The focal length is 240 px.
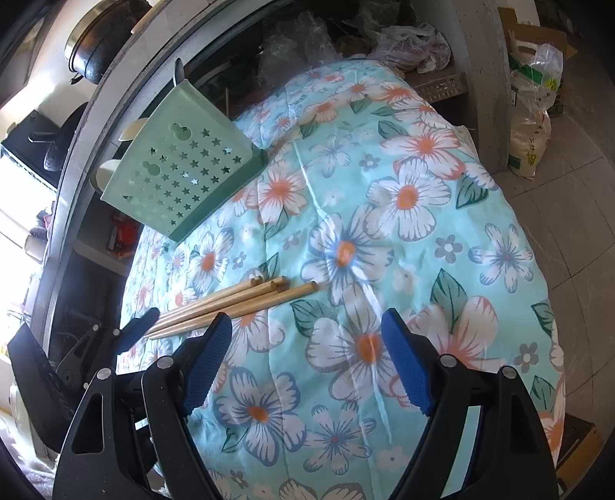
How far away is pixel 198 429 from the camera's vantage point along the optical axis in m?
0.151

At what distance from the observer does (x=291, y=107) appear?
289mm

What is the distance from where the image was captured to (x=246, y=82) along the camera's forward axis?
63.9 centimetres

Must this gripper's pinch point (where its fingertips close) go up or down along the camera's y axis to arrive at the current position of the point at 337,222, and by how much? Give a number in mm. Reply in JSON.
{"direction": "up", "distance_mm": 60}

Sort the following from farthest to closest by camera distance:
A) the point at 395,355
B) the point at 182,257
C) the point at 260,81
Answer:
the point at 260,81
the point at 182,257
the point at 395,355

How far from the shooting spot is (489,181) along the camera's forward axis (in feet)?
0.421

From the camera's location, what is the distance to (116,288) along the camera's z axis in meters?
1.102

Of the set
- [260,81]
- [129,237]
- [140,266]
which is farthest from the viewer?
[129,237]

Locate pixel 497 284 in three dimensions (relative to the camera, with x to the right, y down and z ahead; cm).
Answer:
(11.0, 1.7, 10.1)

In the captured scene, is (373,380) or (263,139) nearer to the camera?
(373,380)

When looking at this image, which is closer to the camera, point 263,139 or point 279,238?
point 279,238

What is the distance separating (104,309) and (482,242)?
1783mm

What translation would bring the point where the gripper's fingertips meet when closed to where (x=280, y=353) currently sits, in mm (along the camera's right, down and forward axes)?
(-17, 29, 16)

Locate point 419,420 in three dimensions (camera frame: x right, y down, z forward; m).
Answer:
(0.061, 0.089, 0.092)

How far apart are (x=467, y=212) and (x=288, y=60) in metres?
0.532

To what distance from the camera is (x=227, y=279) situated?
0.207m

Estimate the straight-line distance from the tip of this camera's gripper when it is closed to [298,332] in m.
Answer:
0.024

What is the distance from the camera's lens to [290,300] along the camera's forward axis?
6.36 inches

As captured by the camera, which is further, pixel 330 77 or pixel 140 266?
pixel 140 266

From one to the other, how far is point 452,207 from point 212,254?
21.7cm

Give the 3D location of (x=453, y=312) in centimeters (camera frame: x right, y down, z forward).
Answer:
(8.4, 3.3, 11.1)

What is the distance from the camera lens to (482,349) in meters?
0.093

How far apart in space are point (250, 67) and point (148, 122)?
683mm

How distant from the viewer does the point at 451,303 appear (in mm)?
114

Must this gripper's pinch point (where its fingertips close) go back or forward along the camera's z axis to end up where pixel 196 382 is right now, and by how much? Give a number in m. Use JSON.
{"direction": "back", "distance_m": 0.057}

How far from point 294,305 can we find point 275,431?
0.090m
